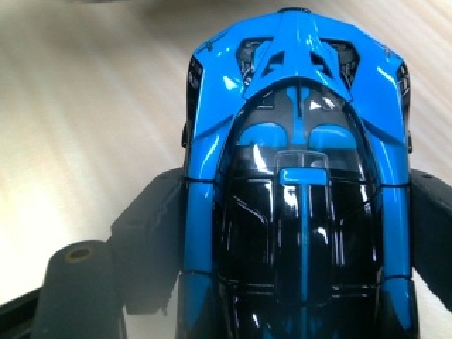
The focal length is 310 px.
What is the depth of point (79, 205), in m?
0.157
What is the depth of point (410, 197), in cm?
7.7
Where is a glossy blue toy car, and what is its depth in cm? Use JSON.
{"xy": [295, 267], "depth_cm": 6.6}
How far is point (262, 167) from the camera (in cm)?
7.3
